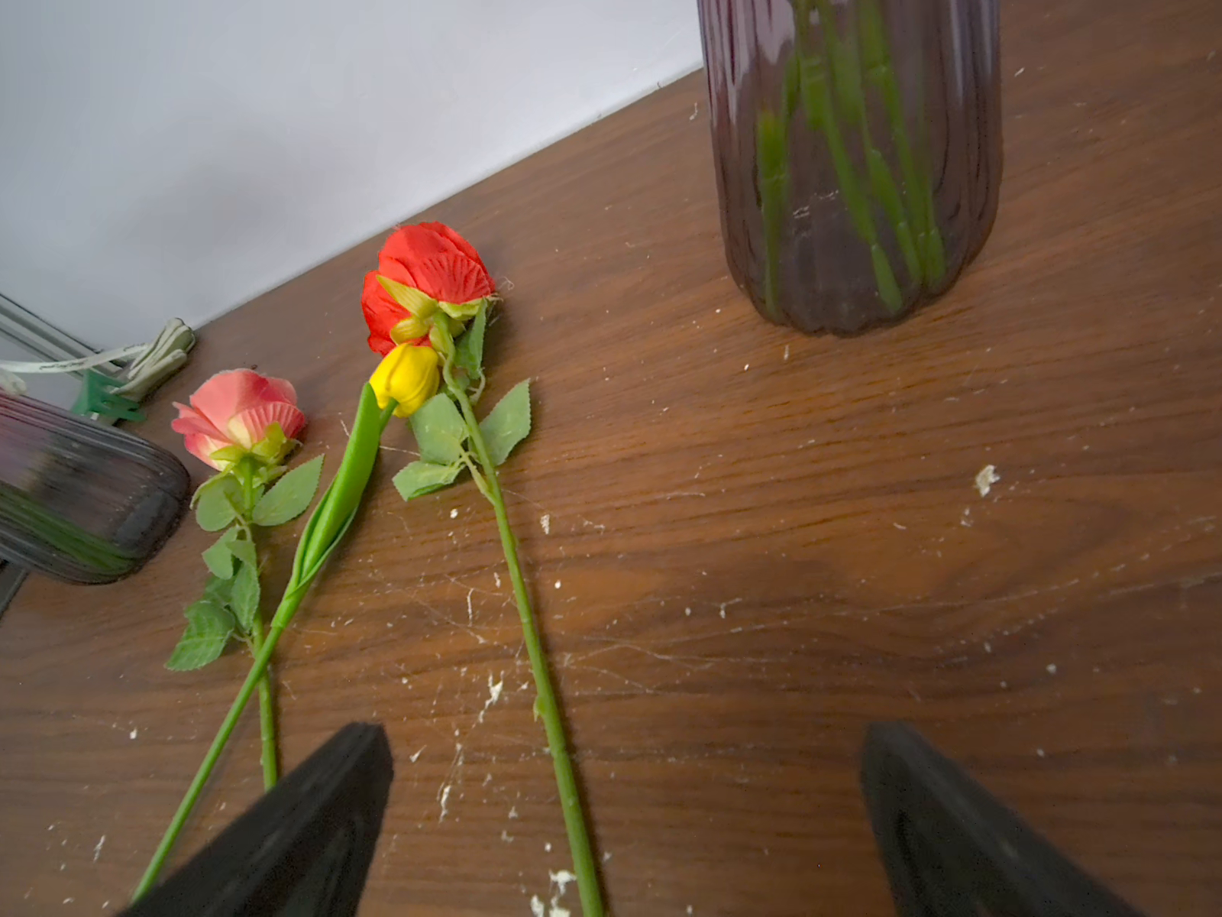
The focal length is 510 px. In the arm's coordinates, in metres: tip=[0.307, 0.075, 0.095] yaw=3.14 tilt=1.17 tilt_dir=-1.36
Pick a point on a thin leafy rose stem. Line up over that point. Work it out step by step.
Thin leafy rose stem: at (586, 876)
Where the gripper would land: (720, 804)
Offset right in the picture ≈ -0.043 m
Offset up in the picture ≈ -0.016 m
Picture right, in the arm's axes = (cos(yaw), sin(yaw)) = (cos(3.14), sin(3.14)) = (-1.000, 0.002)
Picture up, in the arm's axes = (-sin(yaw), cos(yaw)) = (-0.002, -1.000)
Move = offset right × picture right + offset up × picture up = -0.043 × (-1.000, 0.002) + (-0.016) × (-0.002, -1.000) = (0.043, 0.016) m
Target = tip + move = (0.307, 0.075) + (0.043, 0.016) = (0.350, 0.091) m
Length of the move = √(0.043² + 0.016²) = 0.046 m
Lined up before moving (within 0.02 m)? 0.046 ≥ 0.02, so no
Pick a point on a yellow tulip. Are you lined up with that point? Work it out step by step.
Yellow tulip: at (408, 374)
Where the gripper would land: (720, 804)
Offset right in the picture ≈ -0.153 m
Offset up in the picture ≈ 0.211 m
Picture right, in the arm's axes = (cos(yaw), sin(yaw)) = (cos(3.14), sin(3.14)) = (-1.000, 0.002)
Picture up, in the arm's axes = (-sin(yaw), cos(yaw)) = (-0.002, -1.000)
Move = offset right × picture right + offset up × picture up = -0.153 × (-1.000, 0.002) + 0.211 × (-0.002, -1.000) = (0.153, -0.211) m
Target = tip + move = (0.307, 0.075) + (0.153, -0.211) = (0.460, -0.136) m
Length of the move = √(0.153² + (-0.211)²) = 0.261 m
Lined up (within 0.02 m)? 0.261 ≥ 0.02, so no
